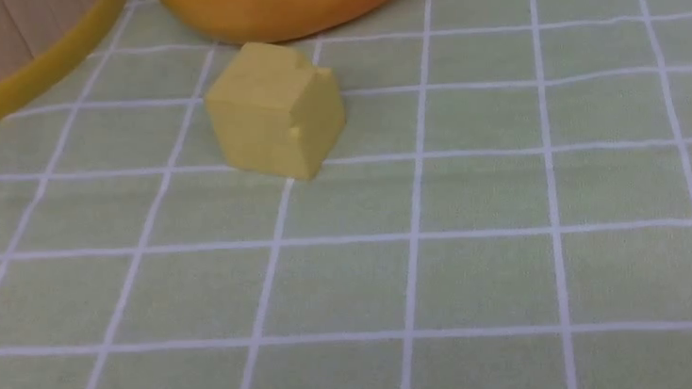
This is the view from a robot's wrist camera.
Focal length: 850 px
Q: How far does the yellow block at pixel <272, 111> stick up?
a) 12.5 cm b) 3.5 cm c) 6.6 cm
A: b
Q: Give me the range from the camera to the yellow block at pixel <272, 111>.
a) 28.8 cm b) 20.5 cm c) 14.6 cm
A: a
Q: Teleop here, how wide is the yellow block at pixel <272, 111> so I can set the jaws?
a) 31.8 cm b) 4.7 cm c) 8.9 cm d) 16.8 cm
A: b
